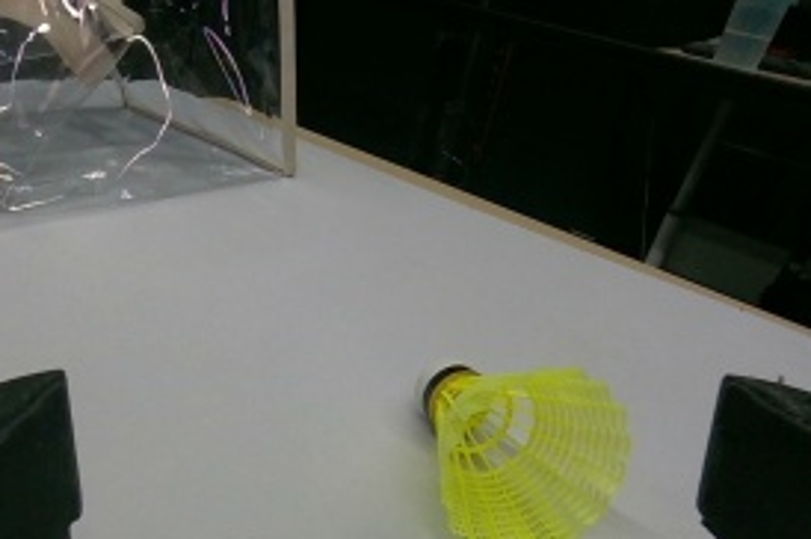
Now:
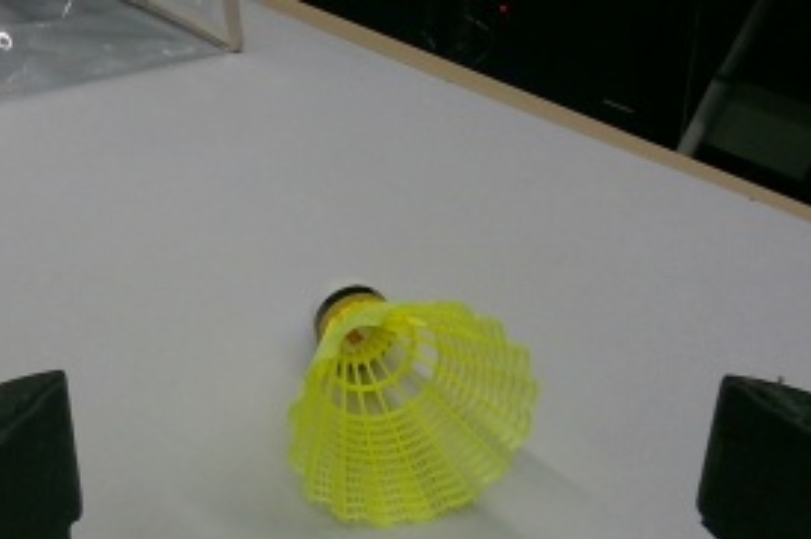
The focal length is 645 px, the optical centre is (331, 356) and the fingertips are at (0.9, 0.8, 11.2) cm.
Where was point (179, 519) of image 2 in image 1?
out of view
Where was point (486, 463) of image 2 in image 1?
[585, 508]
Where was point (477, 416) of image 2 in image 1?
[574, 470]
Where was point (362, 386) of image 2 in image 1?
[468, 448]
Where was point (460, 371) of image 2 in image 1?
[556, 433]
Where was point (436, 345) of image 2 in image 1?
[533, 412]
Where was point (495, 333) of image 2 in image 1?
[600, 395]
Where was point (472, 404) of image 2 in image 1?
[568, 460]
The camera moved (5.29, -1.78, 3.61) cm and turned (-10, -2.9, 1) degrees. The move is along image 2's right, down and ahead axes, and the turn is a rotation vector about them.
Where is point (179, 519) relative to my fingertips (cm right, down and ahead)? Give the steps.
In image 1: out of view, so can't triangulate
Depth by eye ≈ 16.7 cm
Right of the camera = (x − centre x) × depth / focal length = (179 − 331) × 16.7 / 645 = -3.9 cm
Down from the camera = (y − centre y) × depth / focal length = (519 − 356) × 16.7 / 645 = 4.2 cm
Offset = (right, down, depth) − fingertips = (-3.9, 4.2, 16.7) − (0.9, 0.8, 11.2) = (-4.8, 3.4, 5.5) cm
Would closing now pinch that exact spot? no
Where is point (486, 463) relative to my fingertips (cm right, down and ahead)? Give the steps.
In image 1: (585, 508)
Lens distortion: small
Corrected for the turn = (585, 508) rotated by (10, 2.9, -1) degrees = (618, 390)
Shift in x = 618 − 486 = 132 px
Pixels from centre = 618 − 331 = 287 px
Depth = (focal length × move right − pixels from centre × move ahead) / shift = (645 × 5.29 − 287 × 3.61) / 132 = (3412.05 − 1036.07) / 132 = 2375.98 / 132 = 18.0 cm
Right of the camera = (x − centre x) × depth / focal length = (486 − 331) × 18.0 / 645 = 4.3 cm
Down from the camera = (y − centre y) × depth / focal length = (463 − 356) × 18.0 / 645 = 3.0 cm
Offset = (right, down, depth) − fingertips = (4.3, 3.0, 18.0) − (0.9, 0.8, 11.2) = (3.4, 2.2, 6.8) cm
Would closing now pinch that exact spot? no
